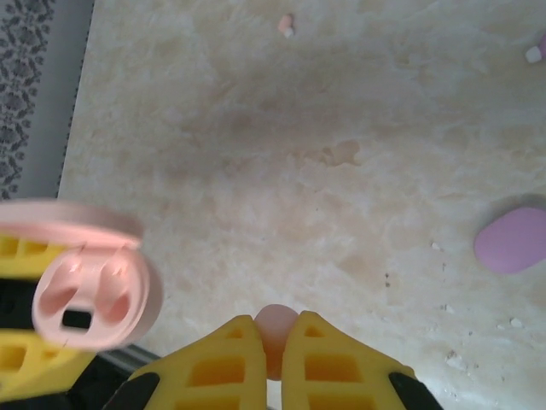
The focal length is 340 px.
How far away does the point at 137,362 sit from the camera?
45.3 centimetres

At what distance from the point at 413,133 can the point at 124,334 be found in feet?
0.975

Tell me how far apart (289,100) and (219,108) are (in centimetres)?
10.3

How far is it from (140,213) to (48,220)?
0.398 metres

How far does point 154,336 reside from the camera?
0.447 meters

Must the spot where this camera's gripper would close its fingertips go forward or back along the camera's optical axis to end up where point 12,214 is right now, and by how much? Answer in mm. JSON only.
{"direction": "forward", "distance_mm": 20}

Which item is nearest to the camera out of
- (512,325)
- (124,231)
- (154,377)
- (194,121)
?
(154,377)

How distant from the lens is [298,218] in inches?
14.45

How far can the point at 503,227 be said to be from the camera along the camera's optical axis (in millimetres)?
258

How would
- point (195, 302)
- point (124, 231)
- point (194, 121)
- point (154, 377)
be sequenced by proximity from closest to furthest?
point (154, 377) → point (124, 231) → point (195, 302) → point (194, 121)

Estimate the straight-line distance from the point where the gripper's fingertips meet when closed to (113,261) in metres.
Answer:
0.080

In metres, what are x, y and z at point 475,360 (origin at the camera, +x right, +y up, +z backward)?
(0.167, -0.125, -0.274)

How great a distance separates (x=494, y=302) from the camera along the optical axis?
0.273 meters

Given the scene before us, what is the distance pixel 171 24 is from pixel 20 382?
51.6 cm

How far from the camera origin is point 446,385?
0.923 feet

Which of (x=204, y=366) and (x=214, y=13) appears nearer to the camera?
(x=204, y=366)

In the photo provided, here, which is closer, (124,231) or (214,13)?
(124,231)

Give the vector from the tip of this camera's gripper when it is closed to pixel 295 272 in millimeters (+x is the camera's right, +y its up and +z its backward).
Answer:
(23, -33, -268)

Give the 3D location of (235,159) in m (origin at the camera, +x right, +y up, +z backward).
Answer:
(-0.046, 0.061, -0.417)

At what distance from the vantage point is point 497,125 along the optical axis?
0.287 m

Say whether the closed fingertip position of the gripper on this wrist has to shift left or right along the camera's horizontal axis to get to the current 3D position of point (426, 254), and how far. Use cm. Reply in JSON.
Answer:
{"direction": "right", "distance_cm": 13.8}

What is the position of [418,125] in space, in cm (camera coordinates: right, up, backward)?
(13.9, 7.9, -31.8)

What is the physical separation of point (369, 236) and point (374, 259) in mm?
23

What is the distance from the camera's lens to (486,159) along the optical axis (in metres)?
0.288

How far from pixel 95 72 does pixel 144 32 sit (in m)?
0.129

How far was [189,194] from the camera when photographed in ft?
1.467
